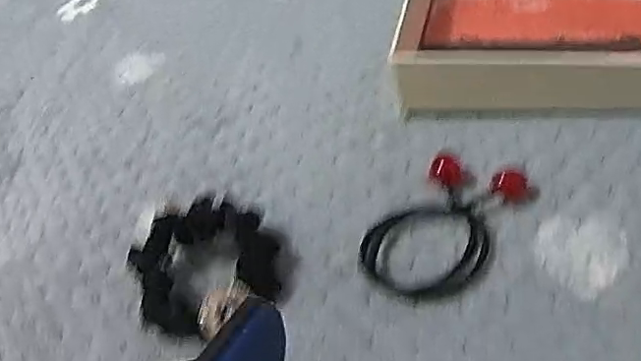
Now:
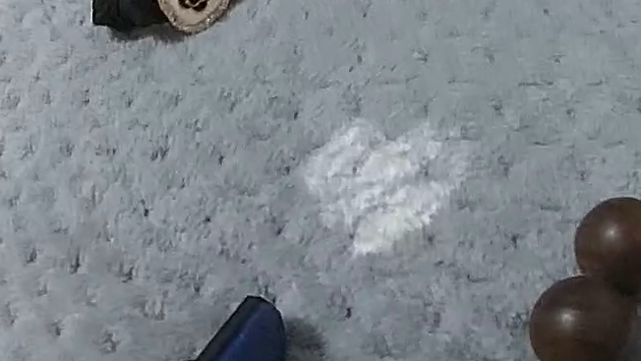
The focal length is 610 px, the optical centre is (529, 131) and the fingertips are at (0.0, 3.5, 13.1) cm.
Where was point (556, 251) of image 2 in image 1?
out of view
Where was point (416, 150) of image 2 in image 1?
out of view
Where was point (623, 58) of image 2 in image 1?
out of view
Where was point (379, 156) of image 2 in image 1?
out of view
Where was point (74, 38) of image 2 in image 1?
[125, 329]
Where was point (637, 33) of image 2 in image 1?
out of view
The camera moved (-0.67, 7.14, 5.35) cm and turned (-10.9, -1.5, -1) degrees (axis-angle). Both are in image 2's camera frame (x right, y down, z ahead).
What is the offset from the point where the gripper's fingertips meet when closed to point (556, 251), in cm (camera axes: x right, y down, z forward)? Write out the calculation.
In image 1: out of view, so can't triangulate
Estimated depth ≈ 12.7 cm
Right of the camera = (x - centre x) * depth / focal length = (556 - 529) * 12.7 / 610 = 0.6 cm
Down from the camera = (y - centre y) * depth / focal length = (251 - 131) * 12.7 / 610 = 2.5 cm
From the fingertips = (right, down, depth) - fingertips = (0.6, 2.5, 12.7) - (0.0, 3.5, 13.1) = (0.6, -1.0, -0.4) cm
Between the fingers? maybe
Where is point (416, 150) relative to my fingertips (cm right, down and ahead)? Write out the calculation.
In image 1: out of view, so can't triangulate
Estimated depth ≈ 14.3 cm
Right of the camera = (x - centre x) * depth / focal length = (416 - 529) * 14.3 / 610 = -2.6 cm
Down from the camera = (y - centre y) * depth / focal length = (150 - 131) * 14.3 / 610 = 0.4 cm
From the fingertips = (right, down, depth) - fingertips = (-2.6, 0.4, 14.3) - (0.0, 3.5, 13.1) = (-2.6, -3.1, 1.2) cm
Between the fingers? no
